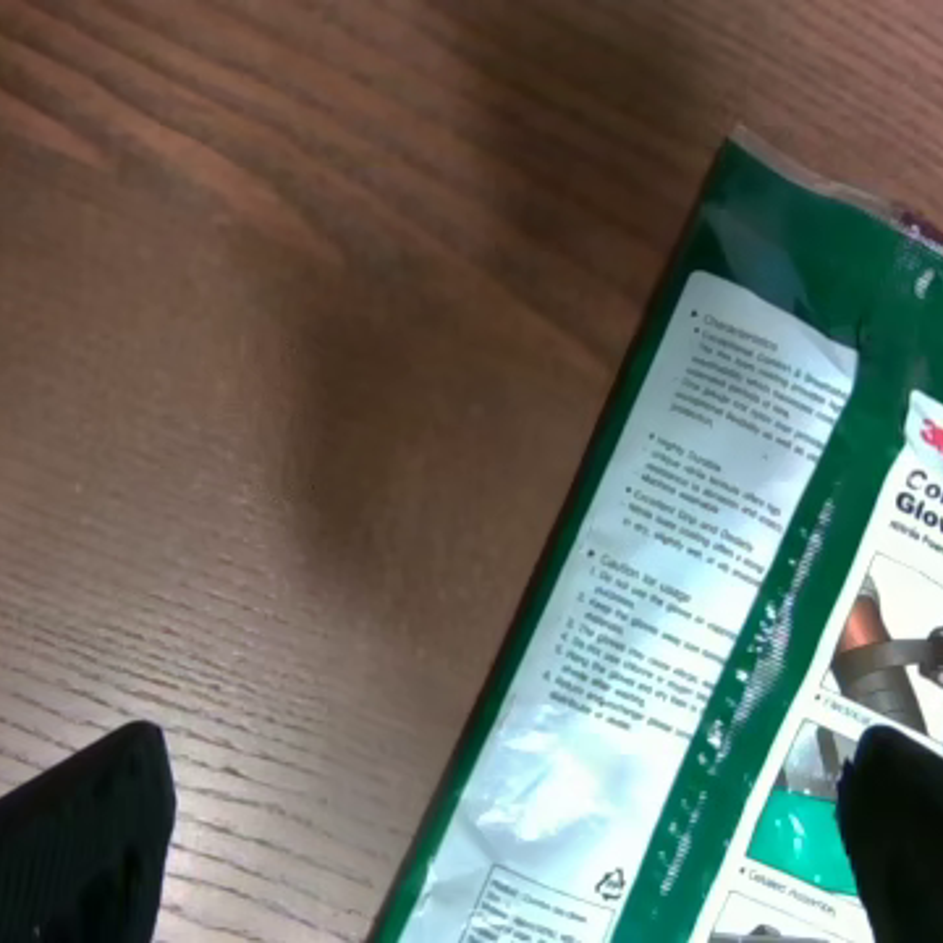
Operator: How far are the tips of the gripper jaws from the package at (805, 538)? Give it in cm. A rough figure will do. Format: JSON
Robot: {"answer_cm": 15}
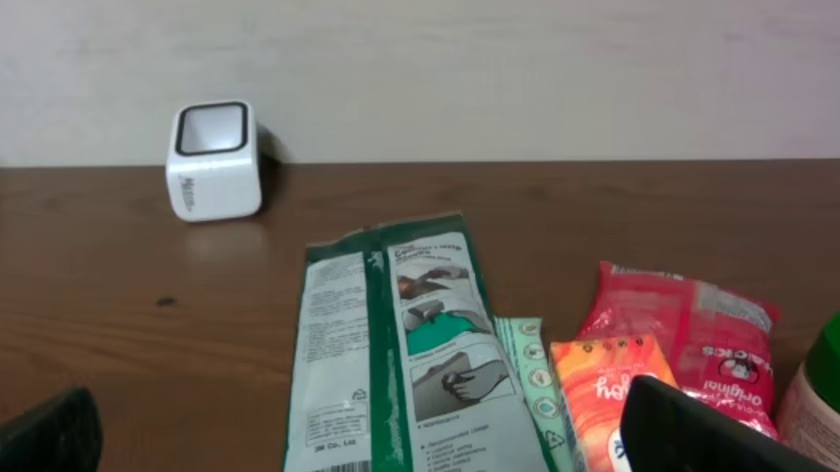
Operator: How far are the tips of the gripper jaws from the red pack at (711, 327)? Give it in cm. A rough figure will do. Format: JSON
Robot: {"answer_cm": 28}
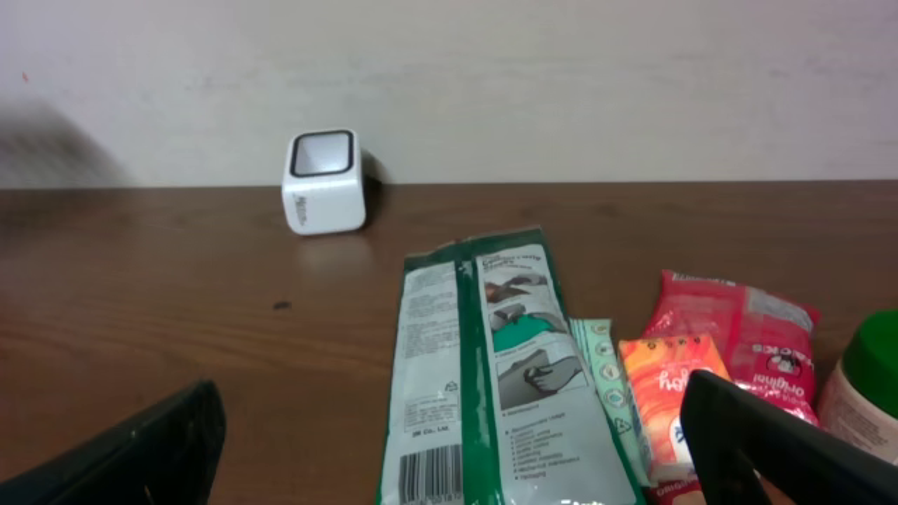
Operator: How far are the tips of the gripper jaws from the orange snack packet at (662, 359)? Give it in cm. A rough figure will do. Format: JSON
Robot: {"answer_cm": 20}
